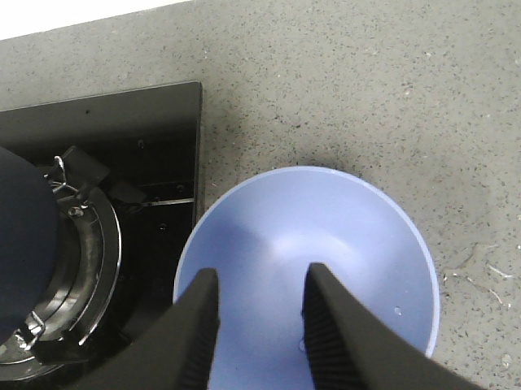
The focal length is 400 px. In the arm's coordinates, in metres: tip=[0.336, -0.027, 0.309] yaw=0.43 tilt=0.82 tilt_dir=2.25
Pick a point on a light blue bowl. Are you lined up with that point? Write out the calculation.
Light blue bowl: at (288, 218)
Where the gripper would land if lowered straight down: (332, 335)
Offset right in the picture ~ -0.021 m
Offset up in the picture ~ 0.078 m
Picture right, in the arm's axes = (cos(yaw), sin(yaw)) = (cos(0.43), sin(0.43)) = (0.909, 0.417)
Picture up, in the arm's axes = (-sin(yaw), cos(yaw)) = (-0.417, 0.909)
Move = offset right * picture right + offset up * picture up = -0.021 * (0.909, 0.417) + 0.078 * (-0.417, 0.909) = (-0.052, 0.062) m
New position = tip + move = (0.336, -0.027) + (-0.052, 0.062) = (0.284, 0.035) m
Length of the move = sqrt((-0.052)**2 + 0.062**2) = 0.081 m
Lined up (within 0.02 m)? 0.081 >= 0.02, so no
